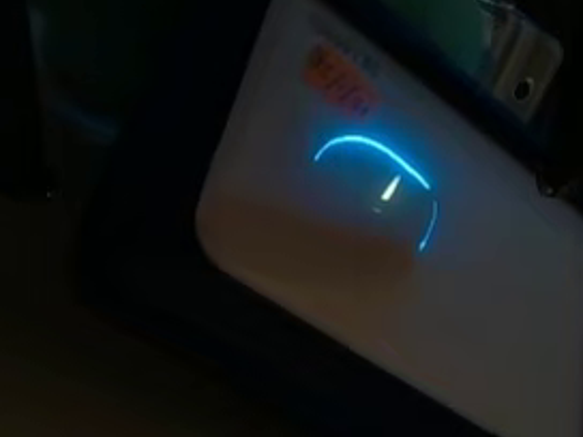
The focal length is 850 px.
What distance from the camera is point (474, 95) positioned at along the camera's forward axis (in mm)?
145

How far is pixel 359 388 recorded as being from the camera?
105 mm

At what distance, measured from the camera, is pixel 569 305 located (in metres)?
0.14

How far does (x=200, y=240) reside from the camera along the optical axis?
9.7 centimetres

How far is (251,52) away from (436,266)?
4.0 cm

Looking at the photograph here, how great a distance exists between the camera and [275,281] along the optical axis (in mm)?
101

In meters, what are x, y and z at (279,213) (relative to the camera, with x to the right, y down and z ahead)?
(-0.002, -0.001, 0.106)

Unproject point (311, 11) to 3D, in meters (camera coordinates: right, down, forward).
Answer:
(0.003, -0.031, 0.131)

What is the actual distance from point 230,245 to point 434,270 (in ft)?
0.12

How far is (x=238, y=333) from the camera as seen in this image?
3.85 inches

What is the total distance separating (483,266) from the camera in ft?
0.43

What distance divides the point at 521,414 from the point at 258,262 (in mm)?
48

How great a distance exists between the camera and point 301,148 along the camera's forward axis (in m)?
0.11

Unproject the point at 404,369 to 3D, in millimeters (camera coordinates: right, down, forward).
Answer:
(14, 19, 109)

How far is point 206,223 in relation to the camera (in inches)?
3.87
